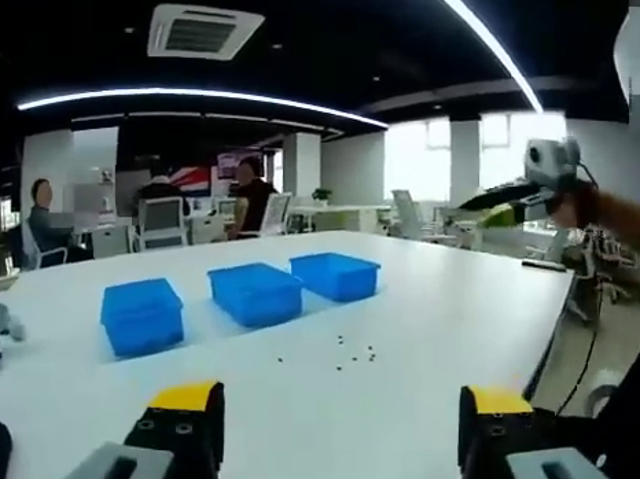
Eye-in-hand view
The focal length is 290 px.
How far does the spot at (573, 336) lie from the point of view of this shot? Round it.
About 1.4 m from the camera.

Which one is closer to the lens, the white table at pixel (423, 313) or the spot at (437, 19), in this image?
The closer one is the white table at pixel (423, 313).

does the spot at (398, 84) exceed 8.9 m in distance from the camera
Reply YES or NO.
NO.

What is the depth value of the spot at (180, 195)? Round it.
Somewhere near 2.5 m.

